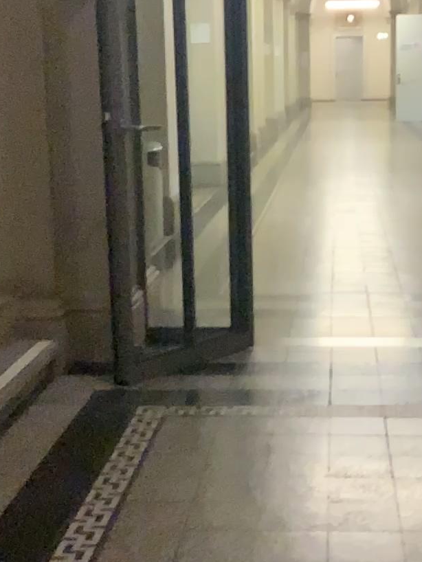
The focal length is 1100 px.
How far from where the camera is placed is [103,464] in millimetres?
3584

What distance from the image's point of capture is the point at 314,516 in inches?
123

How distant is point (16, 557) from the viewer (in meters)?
2.90

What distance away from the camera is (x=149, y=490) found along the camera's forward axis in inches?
132

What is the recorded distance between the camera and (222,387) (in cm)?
436

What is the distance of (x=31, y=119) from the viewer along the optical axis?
15.1 ft

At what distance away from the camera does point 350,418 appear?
395 cm
